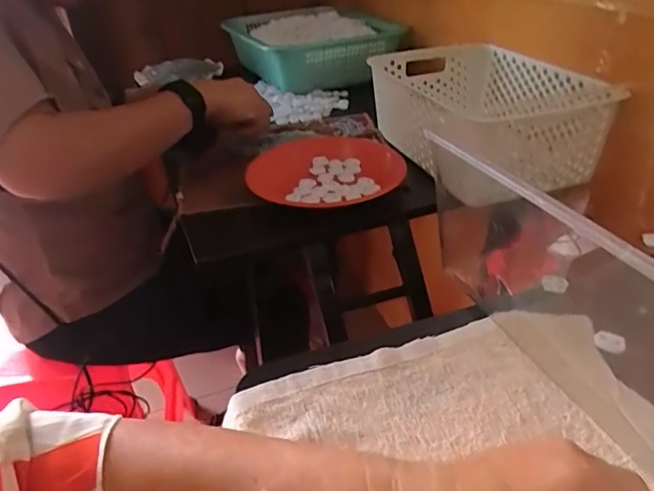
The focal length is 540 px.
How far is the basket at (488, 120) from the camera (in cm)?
74.9
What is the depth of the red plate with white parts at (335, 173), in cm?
70.9
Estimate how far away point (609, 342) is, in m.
0.42
